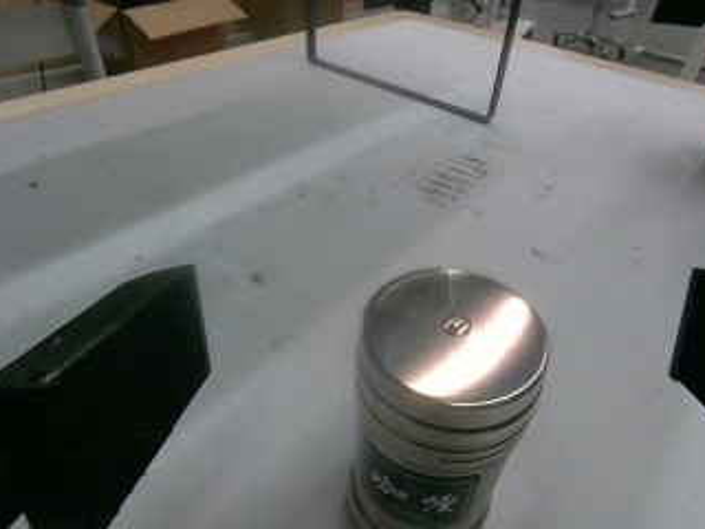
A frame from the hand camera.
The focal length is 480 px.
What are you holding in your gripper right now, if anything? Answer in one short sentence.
I'm not holding anything; my gripper is open.
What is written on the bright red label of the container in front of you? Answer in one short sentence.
The label isn't bright red; it is dark green with light Chinese characters on it.
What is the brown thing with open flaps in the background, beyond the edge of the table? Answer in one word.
Box
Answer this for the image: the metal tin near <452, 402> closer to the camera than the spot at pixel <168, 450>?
Yes
